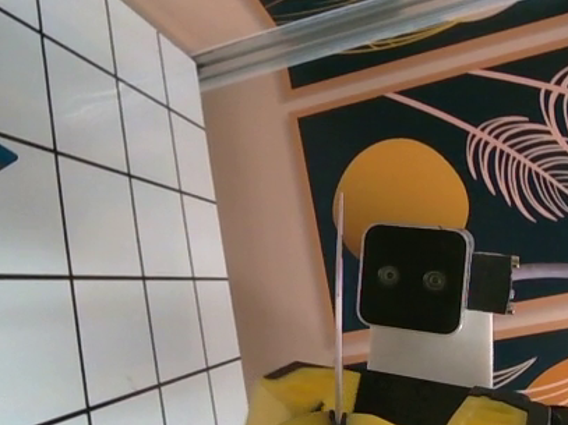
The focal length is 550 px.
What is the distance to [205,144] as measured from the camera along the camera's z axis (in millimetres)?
736

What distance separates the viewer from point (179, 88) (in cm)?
69.2

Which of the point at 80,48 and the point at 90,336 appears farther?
the point at 80,48

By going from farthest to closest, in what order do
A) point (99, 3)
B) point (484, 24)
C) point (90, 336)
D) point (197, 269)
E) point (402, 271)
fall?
point (484, 24)
point (197, 269)
point (99, 3)
point (90, 336)
point (402, 271)

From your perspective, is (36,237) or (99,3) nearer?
(36,237)

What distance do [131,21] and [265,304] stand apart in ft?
1.26

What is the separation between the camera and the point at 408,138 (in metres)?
0.74

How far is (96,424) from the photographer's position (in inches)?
16.46

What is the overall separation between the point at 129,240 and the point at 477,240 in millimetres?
429

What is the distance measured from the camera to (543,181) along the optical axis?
678 mm

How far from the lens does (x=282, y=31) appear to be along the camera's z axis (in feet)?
2.54

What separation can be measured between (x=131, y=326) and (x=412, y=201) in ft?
1.32

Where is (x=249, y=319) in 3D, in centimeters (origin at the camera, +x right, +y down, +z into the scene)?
(-4.5, 14.2, 72.9)

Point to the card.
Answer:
[339,310]

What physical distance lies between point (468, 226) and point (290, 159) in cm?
26.0

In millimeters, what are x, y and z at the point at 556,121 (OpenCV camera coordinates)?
(348, -116, 683)

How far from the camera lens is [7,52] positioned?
1.392ft

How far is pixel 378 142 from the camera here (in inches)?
29.57
